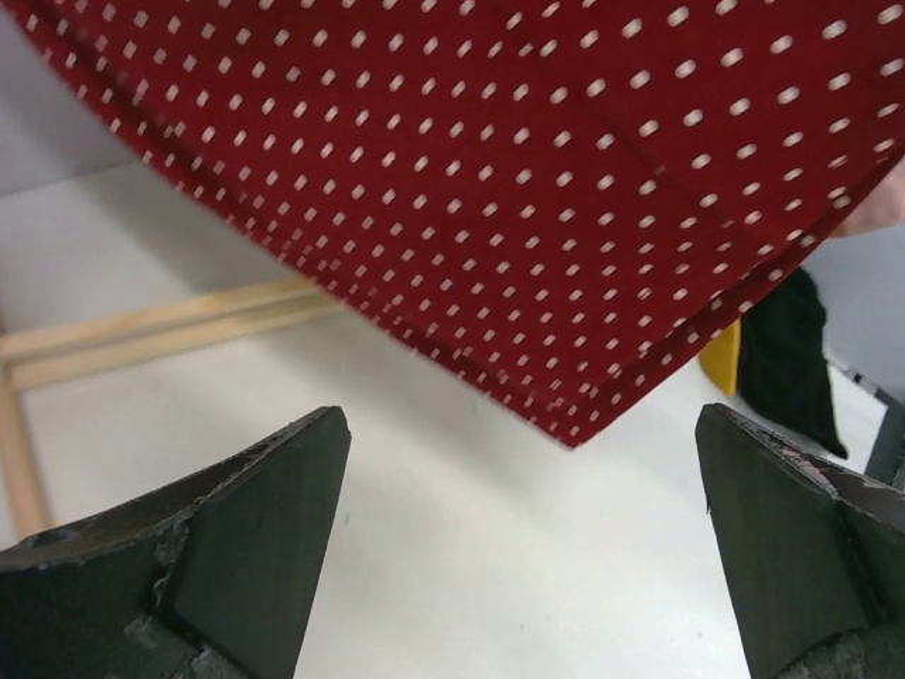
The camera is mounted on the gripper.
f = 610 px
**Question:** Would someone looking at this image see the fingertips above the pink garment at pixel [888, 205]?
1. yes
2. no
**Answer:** 2.

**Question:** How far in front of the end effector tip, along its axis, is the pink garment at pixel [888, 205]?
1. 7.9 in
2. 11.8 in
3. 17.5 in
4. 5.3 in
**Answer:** 1.

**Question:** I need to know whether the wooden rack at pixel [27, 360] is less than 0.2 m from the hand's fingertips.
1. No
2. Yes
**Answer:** 1.

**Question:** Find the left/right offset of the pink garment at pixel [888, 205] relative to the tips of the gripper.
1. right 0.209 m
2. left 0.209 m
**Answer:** 1.

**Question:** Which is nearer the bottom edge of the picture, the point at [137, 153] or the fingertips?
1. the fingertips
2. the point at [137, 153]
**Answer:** 1.

